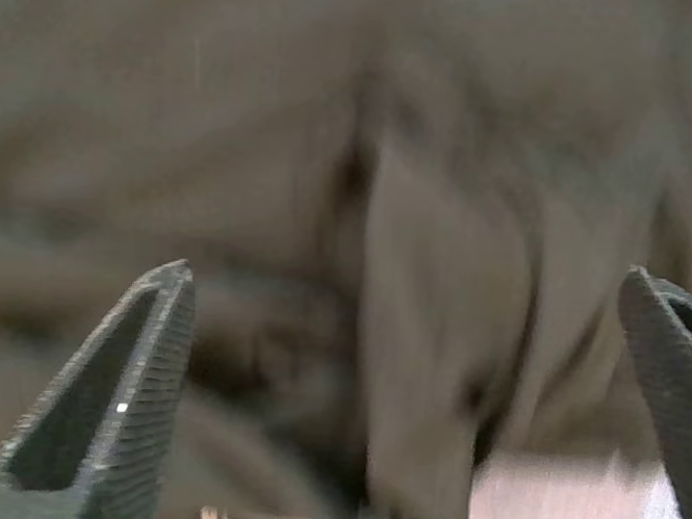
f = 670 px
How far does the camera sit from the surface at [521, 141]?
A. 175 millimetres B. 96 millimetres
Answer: A.
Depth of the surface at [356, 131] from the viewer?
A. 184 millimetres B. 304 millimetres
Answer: A.
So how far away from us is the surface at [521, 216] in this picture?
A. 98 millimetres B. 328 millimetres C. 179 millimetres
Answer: C.
